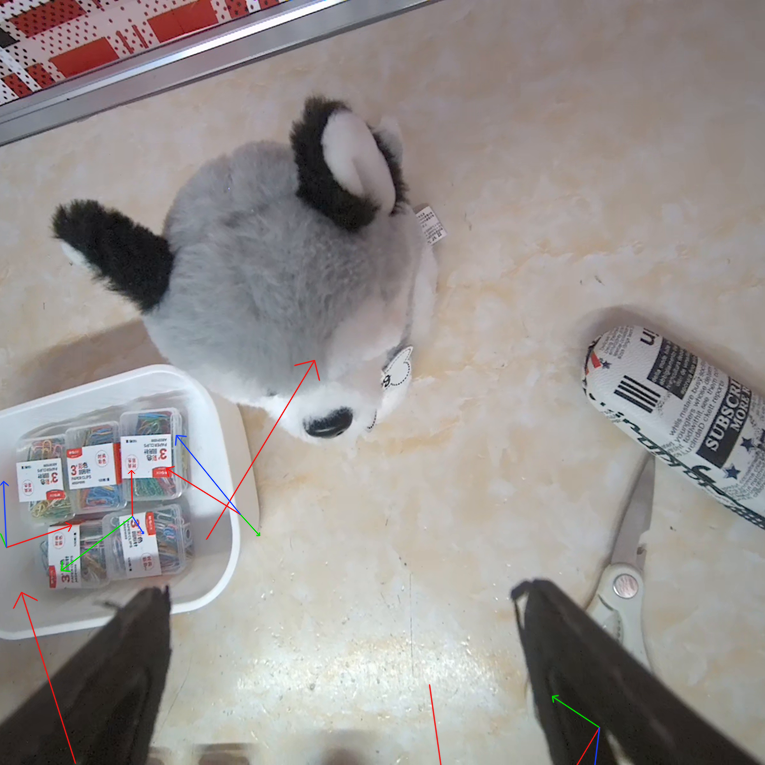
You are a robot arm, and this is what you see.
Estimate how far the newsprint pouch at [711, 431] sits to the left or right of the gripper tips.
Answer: right by 0.227 meters
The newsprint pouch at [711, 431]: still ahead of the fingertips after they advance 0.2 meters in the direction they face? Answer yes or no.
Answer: no
